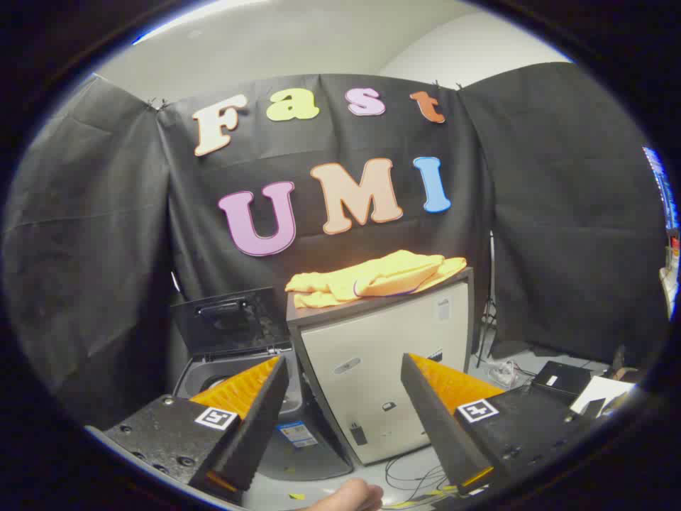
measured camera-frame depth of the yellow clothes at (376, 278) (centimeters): 37.9
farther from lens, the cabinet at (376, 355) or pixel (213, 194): pixel (213, 194)
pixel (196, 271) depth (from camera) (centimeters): 78.2
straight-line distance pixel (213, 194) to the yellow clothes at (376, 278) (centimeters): 76.4
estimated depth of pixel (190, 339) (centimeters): 57.2
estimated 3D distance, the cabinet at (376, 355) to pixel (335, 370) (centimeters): 8.3
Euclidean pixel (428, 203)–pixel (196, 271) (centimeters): 100.6
